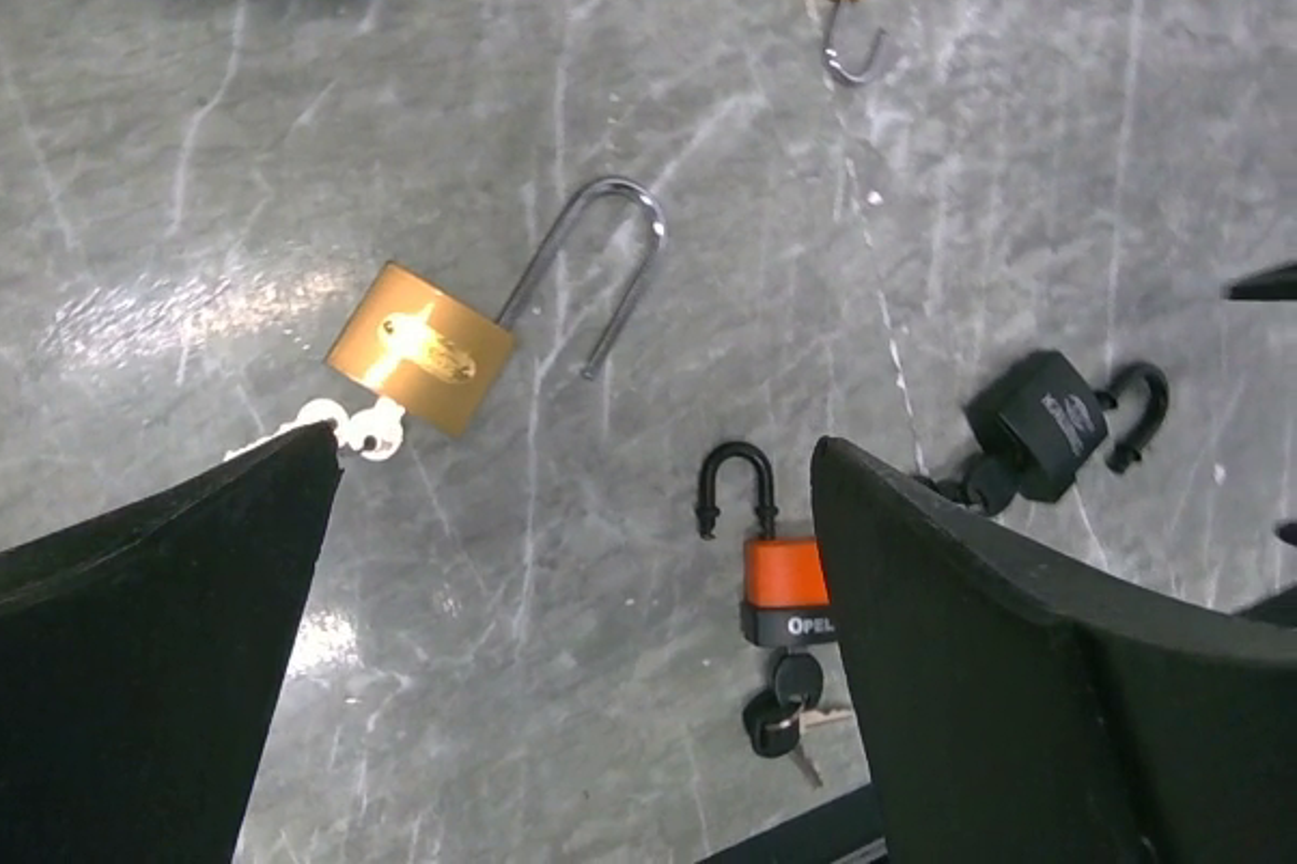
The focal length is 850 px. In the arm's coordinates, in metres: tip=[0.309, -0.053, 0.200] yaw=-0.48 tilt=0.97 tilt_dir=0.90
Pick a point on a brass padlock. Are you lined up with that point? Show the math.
Brass padlock: at (414, 345)
Going straight down, the gripper lands at: (467, 427)
Gap right in the image ≈ -0.021 m
Gap up in the image ≈ 0.030 m
Image right, in the arm's axes = (cos(yaw), sin(yaw)) = (cos(-0.48), sin(-0.48)) = (0.887, -0.462)
Image up, in the arm's axes = (-sin(yaw), cos(yaw)) = (0.462, 0.887)
Move = gap right × image right + gap up × image up = -0.021 × (0.887, -0.462) + 0.030 × (0.462, 0.887) = (-0.005, 0.036) m
New position = tip + move = (0.309, -0.053) + (-0.005, 0.036) = (0.304, -0.017) m
Length of the move = √((-0.005)² + 0.036²) = 0.036 m
Lined up (within 0.02 m)? 0.036 ≥ 0.02, so no
